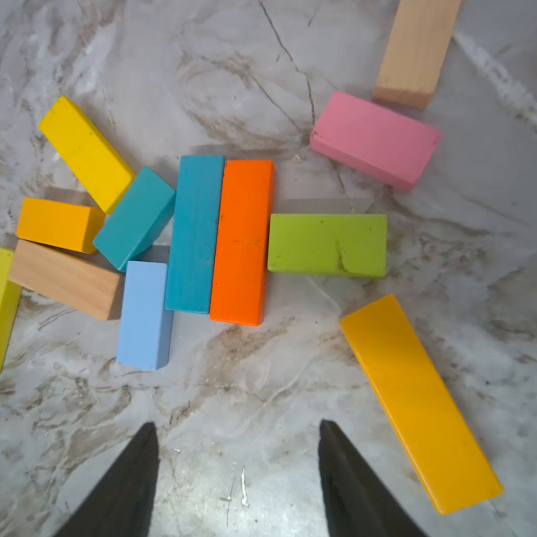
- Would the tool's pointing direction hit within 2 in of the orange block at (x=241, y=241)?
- yep
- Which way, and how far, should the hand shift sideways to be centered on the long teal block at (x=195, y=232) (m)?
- 0.03 m to the left
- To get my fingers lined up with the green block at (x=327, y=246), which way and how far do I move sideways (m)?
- 0.04 m to the right
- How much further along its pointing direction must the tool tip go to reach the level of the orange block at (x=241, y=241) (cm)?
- about 10 cm
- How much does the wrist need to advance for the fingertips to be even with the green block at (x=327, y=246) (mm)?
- about 84 mm
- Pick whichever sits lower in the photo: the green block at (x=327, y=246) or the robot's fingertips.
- the robot's fingertips
